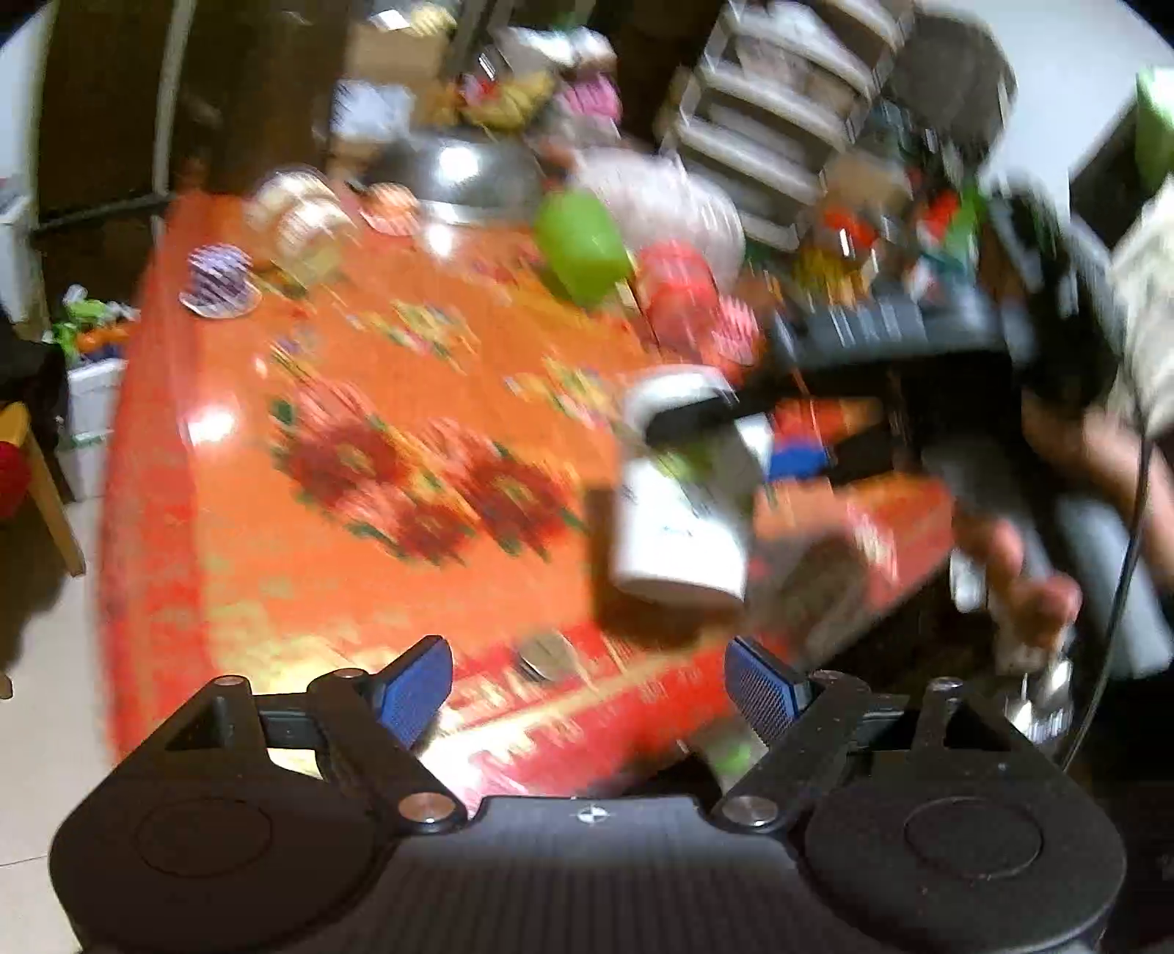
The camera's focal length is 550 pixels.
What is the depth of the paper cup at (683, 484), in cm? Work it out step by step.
Real span ≈ 5.2 cm
Edge pixels: (620, 480), (755, 490)
Span in the image = √((755 − 620)² + (490 − 480)²) = 135 px
Depth = focal length × real span ÷ span in the image = 550 × 5.2 ÷ 135 = 21.2 cm
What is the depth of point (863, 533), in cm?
34.4
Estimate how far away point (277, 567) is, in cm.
18.8
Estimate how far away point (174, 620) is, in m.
0.16
